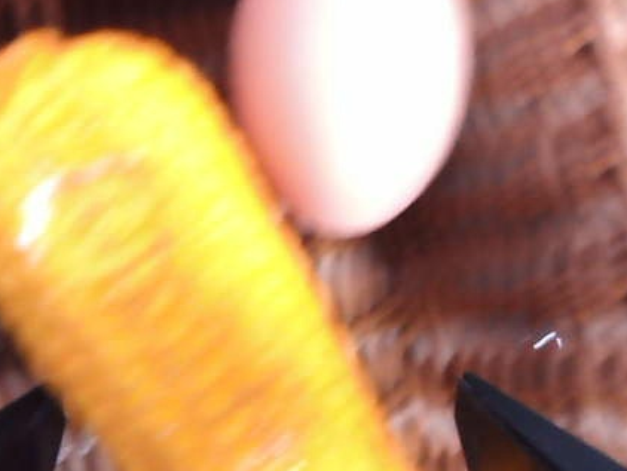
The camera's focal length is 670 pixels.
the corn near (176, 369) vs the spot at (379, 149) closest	the corn near (176, 369)
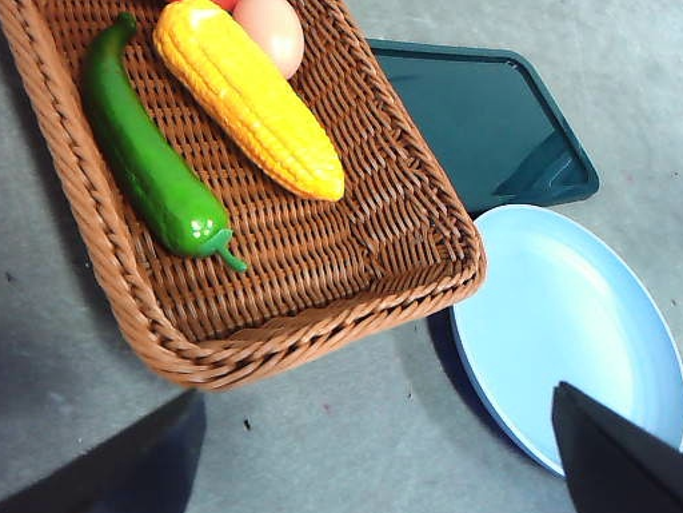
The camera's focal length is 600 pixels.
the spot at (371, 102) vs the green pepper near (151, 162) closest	the green pepper near (151, 162)
